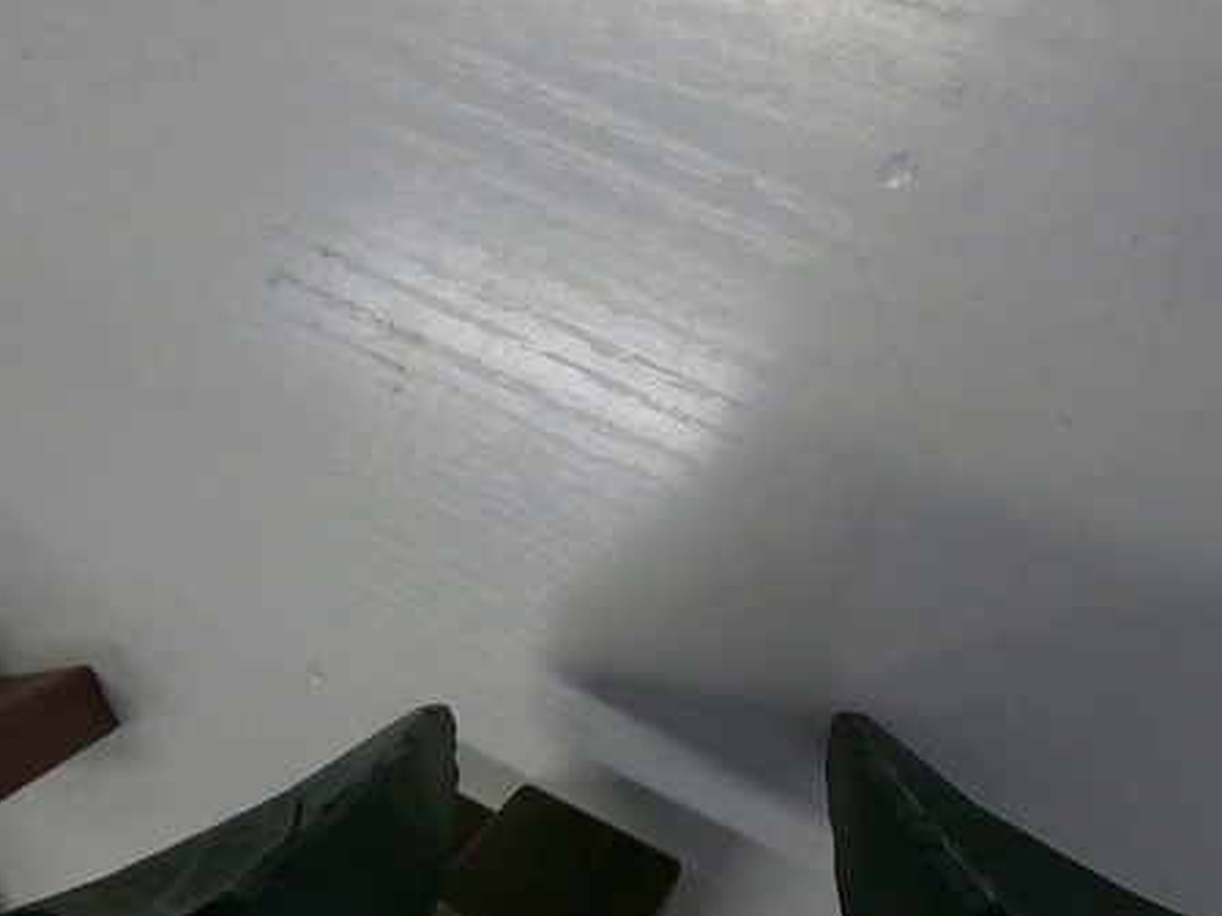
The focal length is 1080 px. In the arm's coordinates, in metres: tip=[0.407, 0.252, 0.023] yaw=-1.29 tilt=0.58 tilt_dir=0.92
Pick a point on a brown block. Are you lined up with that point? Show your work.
Brown block: at (550, 909)
Going straight down, the gripper lands at: (665, 704)
Offset right in the image ≈ -0.011 m
Offset up in the image ≈ -0.026 m
Image right, in the arm's axes = (cos(yaw), sin(yaw)) = (cos(-1.29), sin(-1.29)) = (0.277, -0.961)
Image up, in the arm's axes = (-sin(yaw), cos(yaw)) = (0.961, 0.277)
Move = offset right × image right + offset up × image up = -0.011 × (0.277, -0.961) + (-0.026) × (0.961, 0.277) = (-0.028, 0.003) m
Target = tip + move = (0.407, 0.252) + (-0.028, 0.003) = (0.379, 0.255) m
Length of the move = √((-0.028)² + 0.003²) = 0.028 m
Lined up (within 0.02 m)? 0.028 ≥ 0.02, so no
